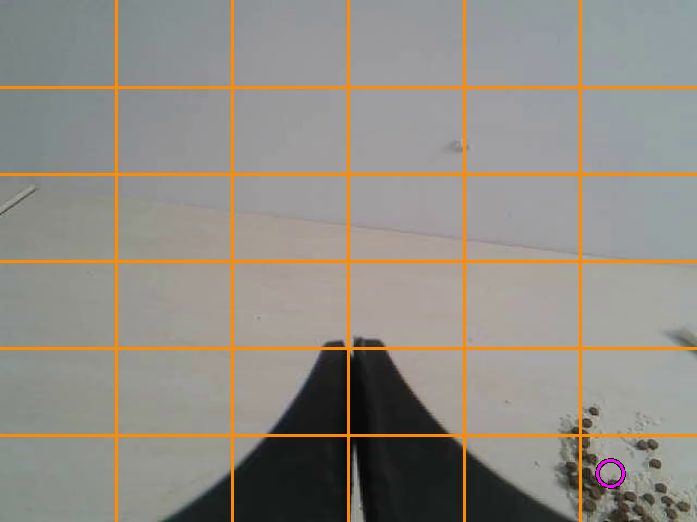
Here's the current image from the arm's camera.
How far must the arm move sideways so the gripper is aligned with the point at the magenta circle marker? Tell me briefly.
Roughly 188 millimetres right.

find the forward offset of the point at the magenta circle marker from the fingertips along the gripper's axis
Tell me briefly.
Roughly 204 millimetres ahead of the tips.

